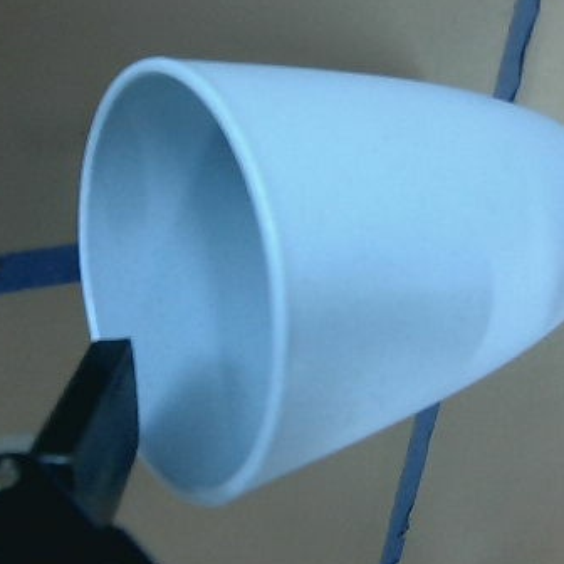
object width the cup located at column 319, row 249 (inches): 2.8
